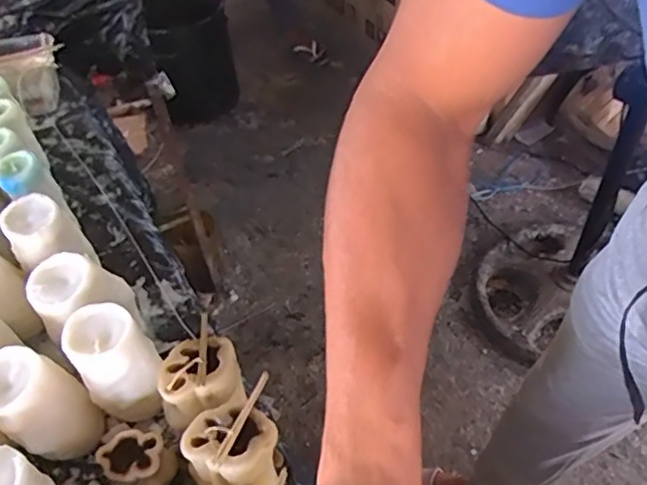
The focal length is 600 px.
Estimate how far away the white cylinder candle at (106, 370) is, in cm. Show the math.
Opposite edges: (83, 307), (152, 418)
True size ≈ 11.7 cm
Size in the image = √((152 − 83)² + (418 − 307)²) = 131 px
Depth = focal length × true size ÷ size in the image = 600 × 11.7 ÷ 131 = 53.6 cm
